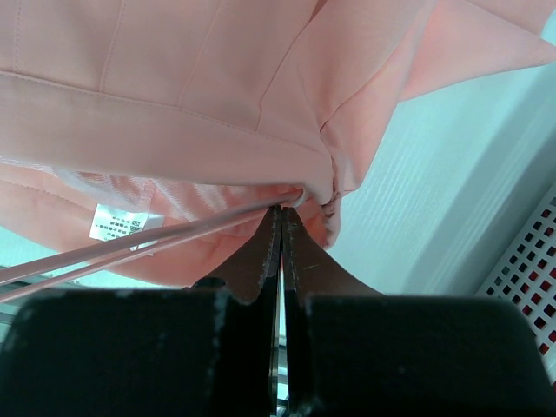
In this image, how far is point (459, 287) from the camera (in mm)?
314

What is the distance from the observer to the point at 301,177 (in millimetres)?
184

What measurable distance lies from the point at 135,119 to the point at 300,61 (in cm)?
11.2

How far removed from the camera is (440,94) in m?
0.26

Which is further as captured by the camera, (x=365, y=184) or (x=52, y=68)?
(x=365, y=184)

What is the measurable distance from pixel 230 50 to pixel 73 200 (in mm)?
149

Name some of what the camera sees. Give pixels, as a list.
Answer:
- hanger wires (131, 248)

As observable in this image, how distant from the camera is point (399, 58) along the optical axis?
0.22m

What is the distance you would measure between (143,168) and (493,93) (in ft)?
0.85

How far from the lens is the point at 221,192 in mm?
202

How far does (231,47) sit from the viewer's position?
0.21 meters

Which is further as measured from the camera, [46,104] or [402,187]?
[402,187]

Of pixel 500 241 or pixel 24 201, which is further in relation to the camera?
pixel 500 241

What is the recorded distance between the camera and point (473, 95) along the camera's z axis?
0.848 ft

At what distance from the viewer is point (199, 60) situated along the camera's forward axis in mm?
213

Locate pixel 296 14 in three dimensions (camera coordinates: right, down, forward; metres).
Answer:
(0.009, -0.124, 0.212)

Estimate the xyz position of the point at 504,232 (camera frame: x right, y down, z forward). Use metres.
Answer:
(0.200, 0.019, 0.302)

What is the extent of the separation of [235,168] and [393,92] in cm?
12.7
